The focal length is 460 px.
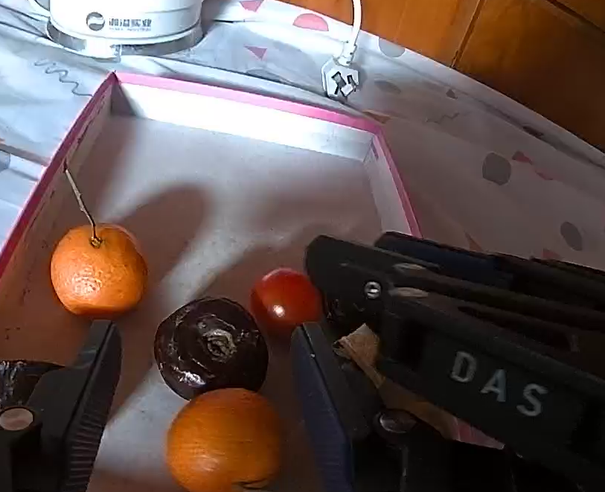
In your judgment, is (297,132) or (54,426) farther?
(297,132)

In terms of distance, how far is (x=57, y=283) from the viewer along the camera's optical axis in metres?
0.16

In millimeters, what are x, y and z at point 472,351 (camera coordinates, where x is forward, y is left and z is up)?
(73, -29, -18)

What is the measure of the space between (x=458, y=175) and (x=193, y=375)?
28.3 cm

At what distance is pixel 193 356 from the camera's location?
15.5 cm

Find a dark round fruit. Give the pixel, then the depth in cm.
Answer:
(212, 347), 15.9 cm

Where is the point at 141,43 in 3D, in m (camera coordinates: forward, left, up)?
(0.345, 0.133, 0.174)

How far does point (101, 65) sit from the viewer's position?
323mm

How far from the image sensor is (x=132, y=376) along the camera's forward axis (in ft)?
0.54

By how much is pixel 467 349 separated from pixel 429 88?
1.509 ft

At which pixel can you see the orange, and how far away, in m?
[225,442], 0.123 m

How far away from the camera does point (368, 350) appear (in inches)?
6.84

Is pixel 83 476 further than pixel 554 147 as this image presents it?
No

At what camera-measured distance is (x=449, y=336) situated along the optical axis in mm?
76

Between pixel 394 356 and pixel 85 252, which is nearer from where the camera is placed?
pixel 394 356

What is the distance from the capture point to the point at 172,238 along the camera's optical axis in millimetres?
219

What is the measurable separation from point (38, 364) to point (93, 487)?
0.05 meters

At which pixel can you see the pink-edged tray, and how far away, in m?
[253,98], 0.288 m

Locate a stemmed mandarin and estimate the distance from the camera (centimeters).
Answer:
(98, 269), 15.8 centimeters

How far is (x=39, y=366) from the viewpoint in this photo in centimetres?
12.0

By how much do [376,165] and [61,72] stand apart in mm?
236
